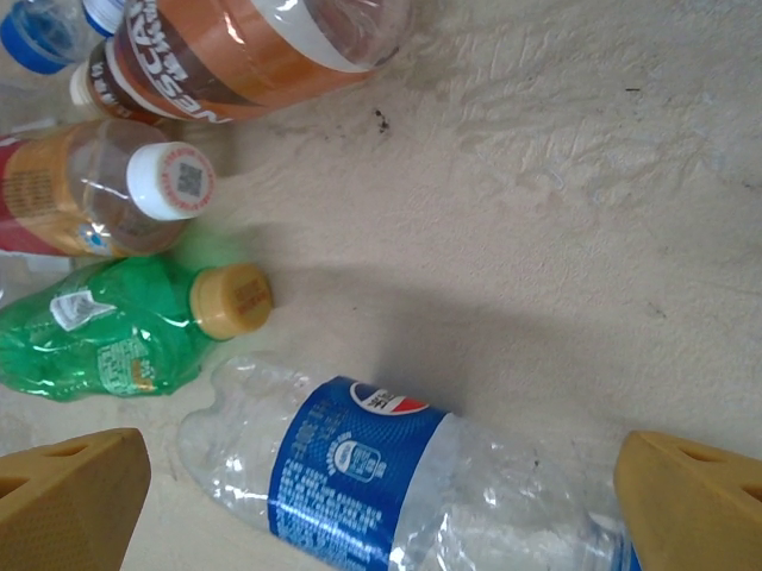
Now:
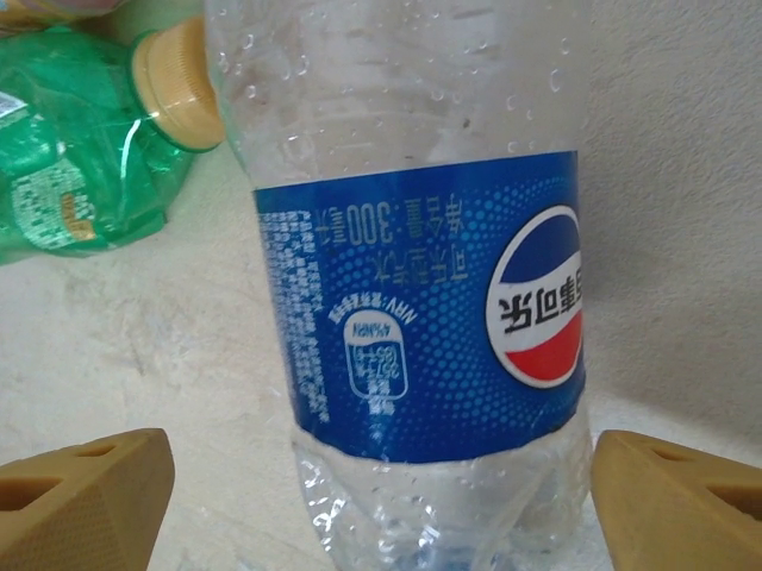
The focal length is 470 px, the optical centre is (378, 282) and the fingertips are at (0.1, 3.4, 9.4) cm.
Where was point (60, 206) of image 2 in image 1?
[130, 368]
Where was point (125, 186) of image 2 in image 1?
[177, 358]
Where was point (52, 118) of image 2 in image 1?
[132, 315]
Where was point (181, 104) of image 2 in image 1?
[216, 317]
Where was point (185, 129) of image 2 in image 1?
[218, 330]
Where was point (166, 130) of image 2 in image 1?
[206, 330]
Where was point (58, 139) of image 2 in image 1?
[134, 326]
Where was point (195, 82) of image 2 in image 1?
[227, 306]
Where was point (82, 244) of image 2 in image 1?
[144, 393]
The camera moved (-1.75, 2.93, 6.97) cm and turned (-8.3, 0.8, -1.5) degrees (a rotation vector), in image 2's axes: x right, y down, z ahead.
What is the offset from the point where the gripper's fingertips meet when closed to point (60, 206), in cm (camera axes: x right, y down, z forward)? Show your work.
In image 1: (130, 368)
Lens distortion: small
Corrected for the turn = (130, 368) rotated by (8.3, -0.8, 1.5) degrees = (124, 293)
Parallax in y = 293 − 206 = 87 px
Pixels from centre = 293 − 282 = 11 px
Depth = (focal length × move down − pixels from centre × move ahead) / parallax = (470 × 2.93 − 11 × 6.97) / 87 = (1377.1 − 76.67) / 87 = 1300.43 / 87 = 14.9 cm
Right of the camera = (x − centre x) × depth / focal length = (60 − 378) × 14.9 / 470 = -10.1 cm
Down from the camera = (y − centre y) × depth / focal length = (206 − 282) × 14.9 / 470 = -2.4 cm
Offset = (right, down, depth) − fingertips = (-10.1, -2.4, 14.9) − (0.1, 3.4, 9.4) = (-10.2, -5.8, 5.5) cm
Between the fingers? no
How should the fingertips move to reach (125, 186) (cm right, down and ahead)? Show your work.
In image 1: (177, 358)
Lens distortion: small
Corrected for the turn = (177, 358) rotated by (8.3, -0.8, 1.5) degrees = (171, 284)
Parallax in y = 284 − 186 = 98 px
Pixels from centre = 284 − 282 = 2 px
Depth = (focal length × move down − pixels from centre × move ahead) / parallax = (470 × 2.93 − 2 × 6.97) / 98 = (1377.1 − 13.94) / 98 = 1363.16 / 98 = 13.9 cm
Right of the camera = (x − centre x) × depth / focal length = (125 − 378) × 13.9 / 470 = -7.5 cm
Down from the camera = (y − centre y) × depth / focal length = (186 − 282) × 13.9 / 470 = -2.8 cm
Offset = (right, down, depth) − fingertips = (-7.5, -2.8, 13.9) − (0.1, 3.4, 9.4) = (-7.6, -6.2, 4.5) cm
Between the fingers? no
